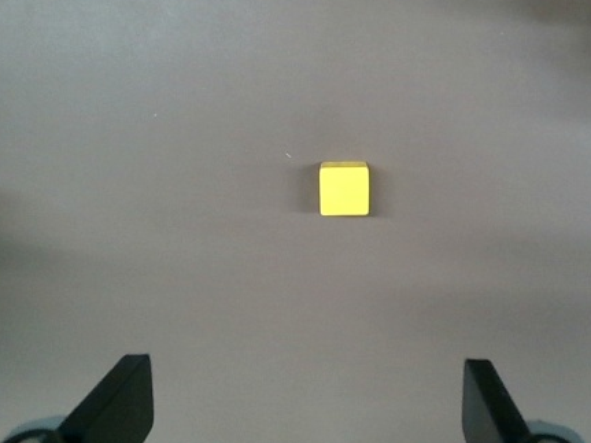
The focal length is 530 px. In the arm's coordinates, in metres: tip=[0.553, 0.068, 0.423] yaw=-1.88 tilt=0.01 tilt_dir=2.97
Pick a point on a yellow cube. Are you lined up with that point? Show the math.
Yellow cube: pixel (342, 177)
Spot straight below the gripper: (332, 190)
Gap right in the picture ≈ 0.009 m
Gap up in the picture ≈ 0.013 m
Picture right, in the arm's axes = (cos(yaw), sin(yaw)) = (cos(-1.88), sin(-1.88)) = (-0.304, -0.953)
Picture up, in the arm's axes = (-sin(yaw), cos(yaw)) = (0.953, -0.304)
Move = gap right * picture right + gap up * picture up = 0.009 * (-0.304, -0.953) + 0.013 * (0.953, -0.304) = (0.010, -0.013) m
Goal = tip + move = (0.553, 0.068) + (0.010, -0.013) = (0.563, 0.055) m
Distance to move = sqrt(0.010^2 + (-0.013)^2) = 0.016 m
Lined up (within 0.02 m)? 0.016 < 0.02, so yes
